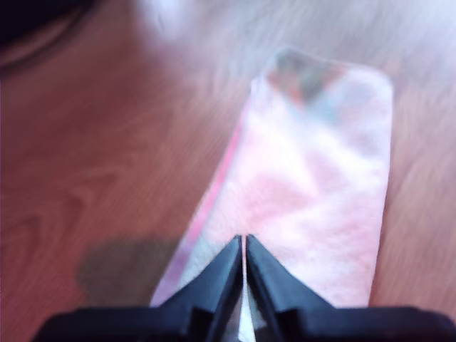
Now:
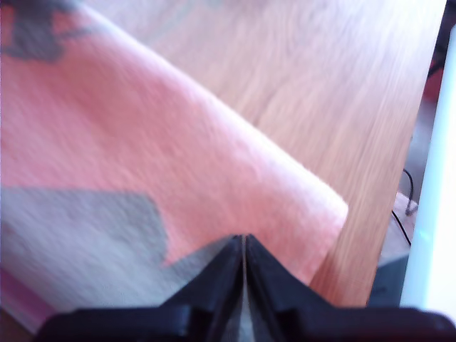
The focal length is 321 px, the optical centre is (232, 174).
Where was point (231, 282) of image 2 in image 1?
on the gripper
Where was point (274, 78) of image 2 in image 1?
[411, 153]
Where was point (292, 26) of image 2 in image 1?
[422, 110]
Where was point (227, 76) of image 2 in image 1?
[375, 153]
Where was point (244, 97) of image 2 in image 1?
[388, 168]
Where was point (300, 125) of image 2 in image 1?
[435, 189]
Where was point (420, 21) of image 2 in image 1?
out of view
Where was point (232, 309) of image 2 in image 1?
on the gripper
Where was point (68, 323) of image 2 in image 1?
on the gripper
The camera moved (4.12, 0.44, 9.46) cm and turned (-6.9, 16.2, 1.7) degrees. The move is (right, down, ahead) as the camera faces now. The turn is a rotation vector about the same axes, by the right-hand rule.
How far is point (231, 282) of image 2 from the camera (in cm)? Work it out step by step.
Same point in image 1: it moves with the camera, so can't triangulate
Depth ≈ 9.4 cm
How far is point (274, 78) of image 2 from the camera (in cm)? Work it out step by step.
Same point in image 1: (411, 153)
Lens distortion: small
Without the rotation = (411, 153) rotated by (6.9, -16.2, -1.7) degrees = (306, 114)
Disparity in y = 114 - 78 = 36 px
Pixels from centre = 114 - 174 = -60 px
Depth = (focal length × move down - pixels from centre × move ahead) / disparity = (321 × 0.44 - (-60) × 9.46) / 36 = (141.24 - (-567.6)) / 36 = 708.84 / 36 = 19.7 cm
